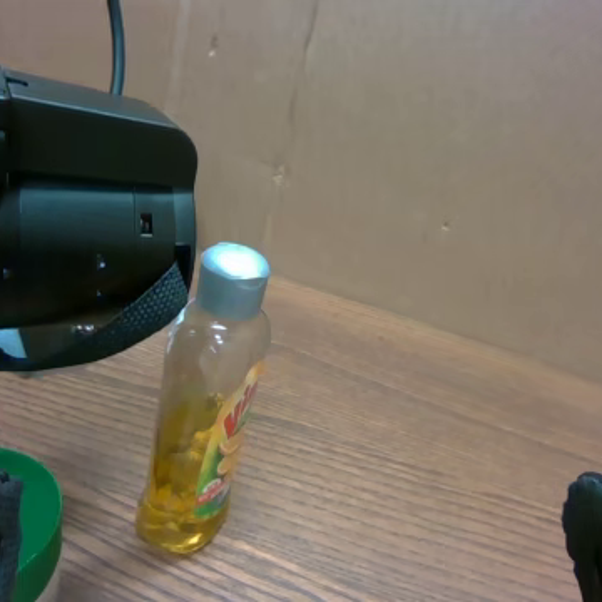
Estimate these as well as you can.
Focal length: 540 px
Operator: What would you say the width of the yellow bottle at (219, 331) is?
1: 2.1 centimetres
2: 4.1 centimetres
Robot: 2
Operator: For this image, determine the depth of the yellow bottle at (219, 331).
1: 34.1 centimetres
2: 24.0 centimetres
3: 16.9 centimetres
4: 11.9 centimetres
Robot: 2
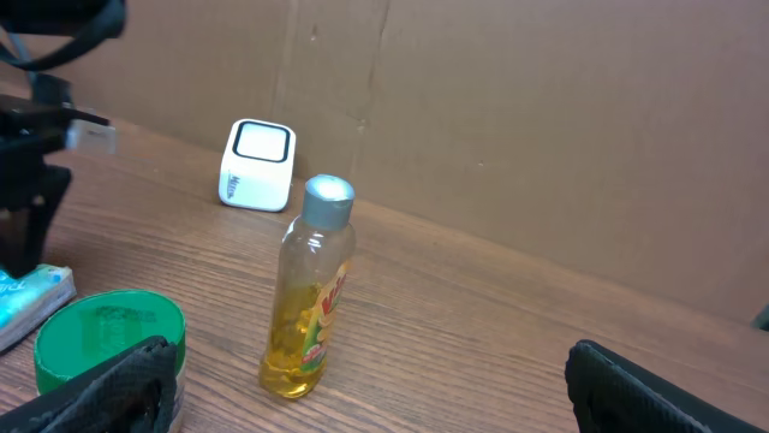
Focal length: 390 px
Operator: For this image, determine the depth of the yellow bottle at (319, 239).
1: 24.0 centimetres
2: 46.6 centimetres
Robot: 1
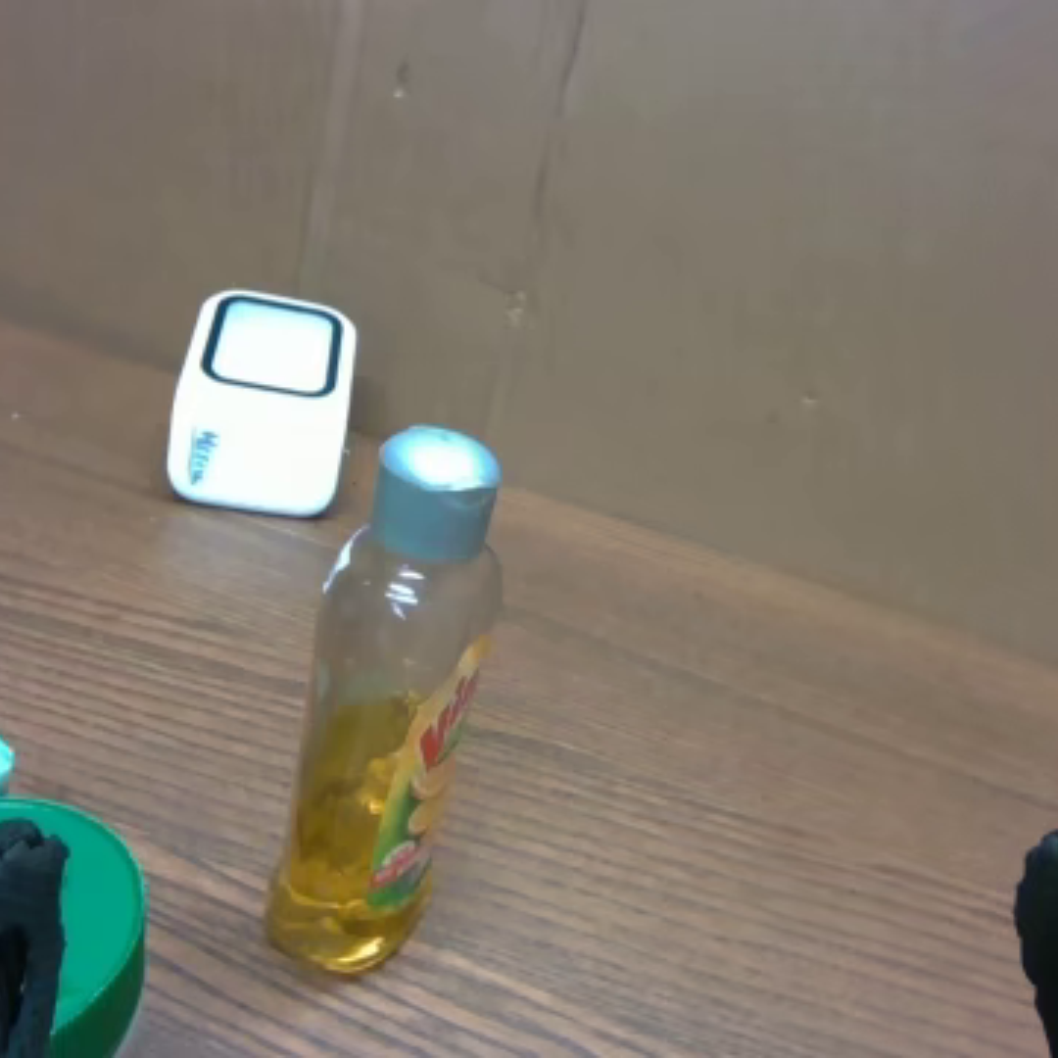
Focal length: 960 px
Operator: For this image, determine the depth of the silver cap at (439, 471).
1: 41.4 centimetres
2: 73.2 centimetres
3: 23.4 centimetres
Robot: 3
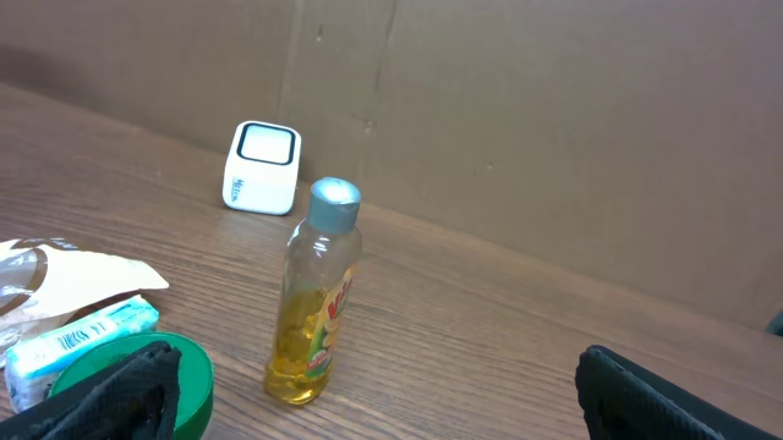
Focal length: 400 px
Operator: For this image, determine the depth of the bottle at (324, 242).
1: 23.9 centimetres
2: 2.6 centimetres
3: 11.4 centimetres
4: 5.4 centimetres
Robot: 1
